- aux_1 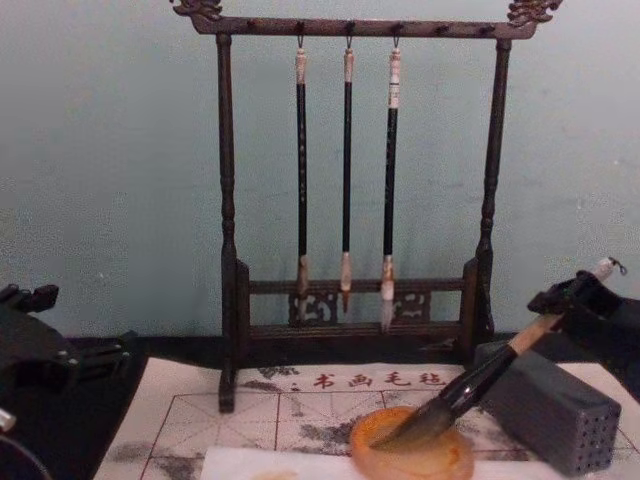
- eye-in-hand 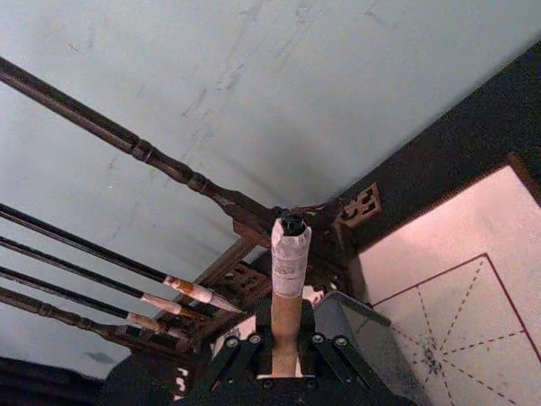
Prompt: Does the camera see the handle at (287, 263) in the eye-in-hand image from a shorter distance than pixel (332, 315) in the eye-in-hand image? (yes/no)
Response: Yes

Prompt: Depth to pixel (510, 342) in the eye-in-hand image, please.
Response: 17.5 cm

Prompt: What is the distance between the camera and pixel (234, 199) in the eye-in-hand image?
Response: 23.2 cm

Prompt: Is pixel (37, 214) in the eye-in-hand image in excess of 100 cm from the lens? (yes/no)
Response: No

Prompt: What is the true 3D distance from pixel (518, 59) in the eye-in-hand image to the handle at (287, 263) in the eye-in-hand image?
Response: 26.5 cm

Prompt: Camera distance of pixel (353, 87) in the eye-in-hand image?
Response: 29.1 cm

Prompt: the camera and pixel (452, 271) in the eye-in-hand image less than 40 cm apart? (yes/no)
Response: Yes

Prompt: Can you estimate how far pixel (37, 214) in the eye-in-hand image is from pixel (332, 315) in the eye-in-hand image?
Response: 41.0 cm

